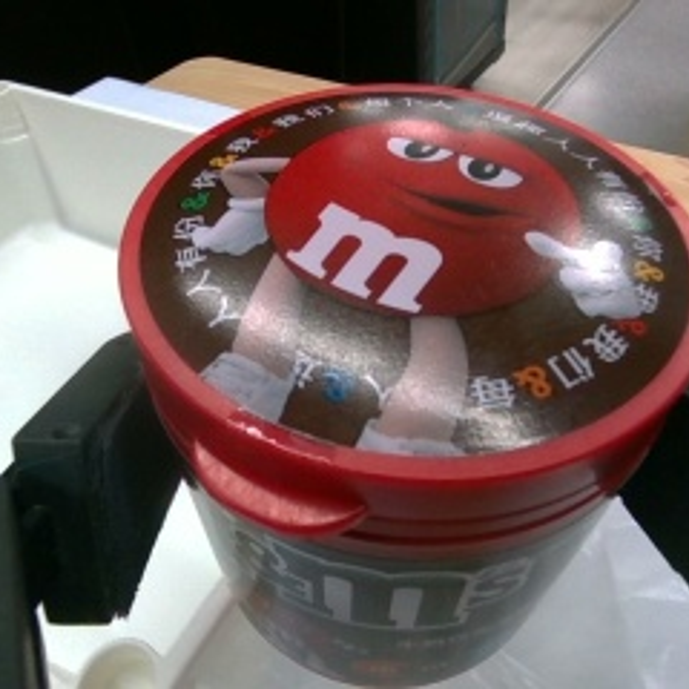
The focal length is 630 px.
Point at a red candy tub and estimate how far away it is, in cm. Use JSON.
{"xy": [417, 288], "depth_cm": 6.8}
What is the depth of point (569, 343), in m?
0.064
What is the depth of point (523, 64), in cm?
201.0
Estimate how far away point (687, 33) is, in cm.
207.5
